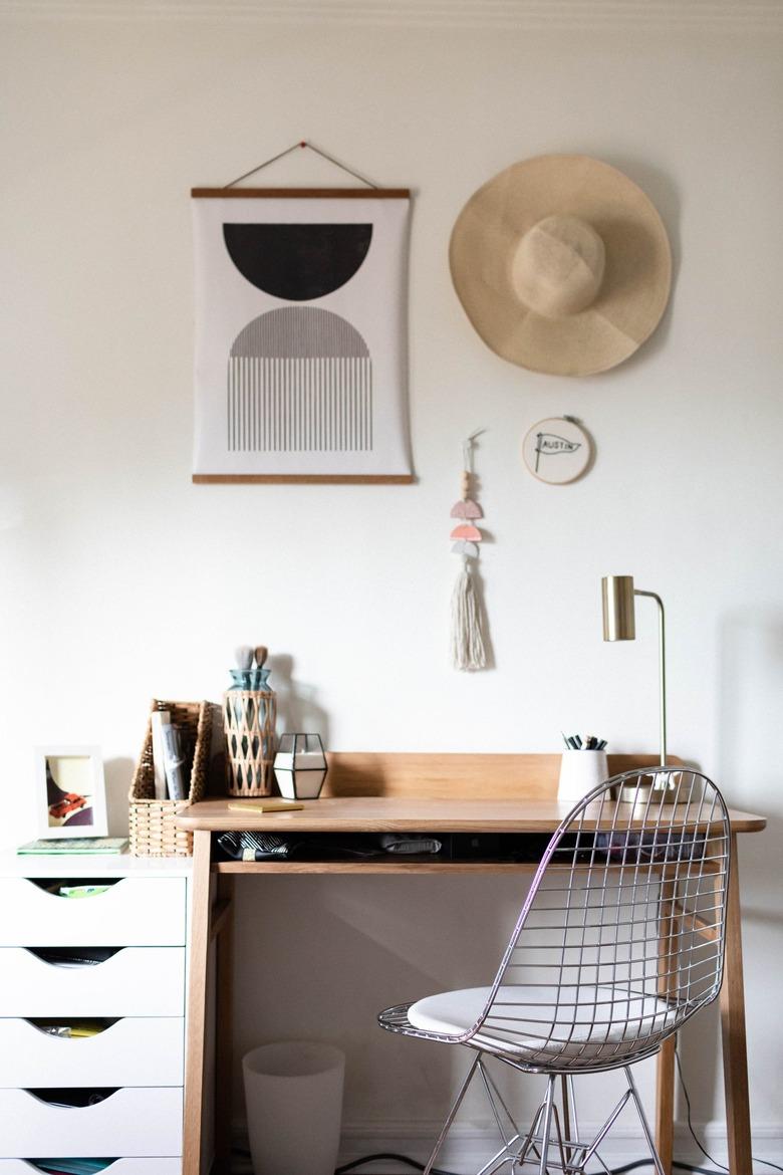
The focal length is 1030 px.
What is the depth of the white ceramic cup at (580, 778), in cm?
225.6
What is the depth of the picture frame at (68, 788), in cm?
235.7
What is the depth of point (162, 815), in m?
2.223
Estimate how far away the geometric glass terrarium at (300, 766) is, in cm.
227.7
